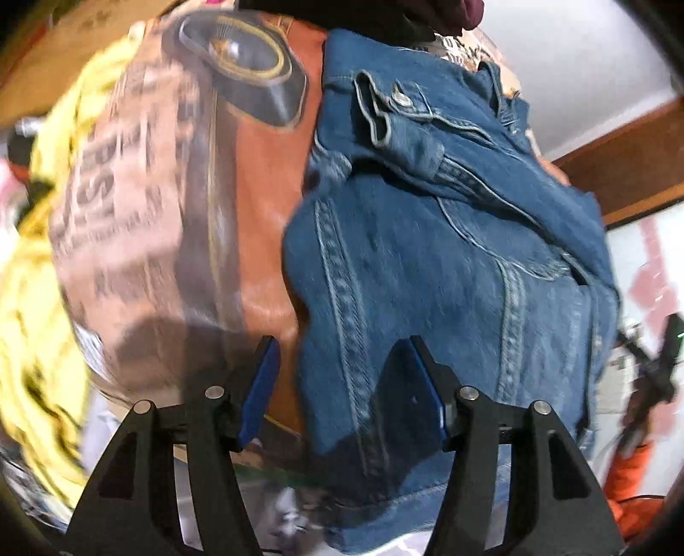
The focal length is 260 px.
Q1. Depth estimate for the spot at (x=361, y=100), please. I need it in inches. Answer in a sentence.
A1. Relative to the camera, the spot at (x=361, y=100) sits at a depth of 6.1 in.

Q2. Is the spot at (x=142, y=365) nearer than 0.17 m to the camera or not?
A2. Yep

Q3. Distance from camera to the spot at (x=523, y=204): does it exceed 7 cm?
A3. Yep

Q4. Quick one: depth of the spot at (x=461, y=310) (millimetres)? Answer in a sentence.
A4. The distance between the lens and the spot at (x=461, y=310) is 117 mm.

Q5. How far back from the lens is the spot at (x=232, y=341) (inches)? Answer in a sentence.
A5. The z-distance from the camera to the spot at (x=232, y=341) is 4.6 in.

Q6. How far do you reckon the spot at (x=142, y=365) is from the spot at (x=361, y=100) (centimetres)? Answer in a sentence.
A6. The spot at (x=142, y=365) and the spot at (x=361, y=100) sit about 20.9 cm from each other.

